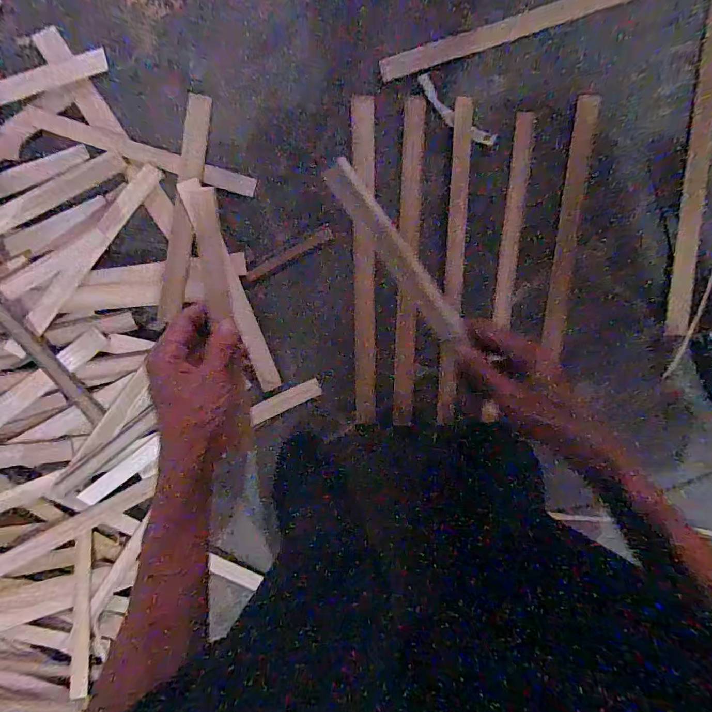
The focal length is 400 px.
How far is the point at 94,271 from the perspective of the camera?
0.410 meters

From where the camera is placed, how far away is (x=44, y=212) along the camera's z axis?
1.336ft

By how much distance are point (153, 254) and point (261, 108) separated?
7.29 inches

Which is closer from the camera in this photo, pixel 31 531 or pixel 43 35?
pixel 43 35

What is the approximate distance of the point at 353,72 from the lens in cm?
39.3

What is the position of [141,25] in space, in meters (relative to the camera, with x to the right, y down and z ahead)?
(-0.214, -0.331, 0.404)

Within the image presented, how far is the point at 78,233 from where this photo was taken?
40.9 cm

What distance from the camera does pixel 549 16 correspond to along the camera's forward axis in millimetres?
386

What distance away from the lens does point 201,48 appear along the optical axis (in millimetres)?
398

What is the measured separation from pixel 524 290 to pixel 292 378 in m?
0.266

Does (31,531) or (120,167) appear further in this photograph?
(31,531)

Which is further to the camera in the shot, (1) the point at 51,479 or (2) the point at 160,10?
(1) the point at 51,479

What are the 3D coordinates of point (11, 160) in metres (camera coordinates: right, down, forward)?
(-0.337, -0.191, 0.396)

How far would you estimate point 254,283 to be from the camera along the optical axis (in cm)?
43.4

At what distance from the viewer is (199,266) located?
42.3cm

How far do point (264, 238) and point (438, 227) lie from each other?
0.183 m

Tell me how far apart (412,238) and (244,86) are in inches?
8.88

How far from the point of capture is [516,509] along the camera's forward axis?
0.344 m

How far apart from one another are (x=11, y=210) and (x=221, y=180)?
0.673 feet

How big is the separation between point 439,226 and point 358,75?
16.5 cm

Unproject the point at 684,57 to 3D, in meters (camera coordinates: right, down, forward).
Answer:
(0.314, -0.285, 0.386)
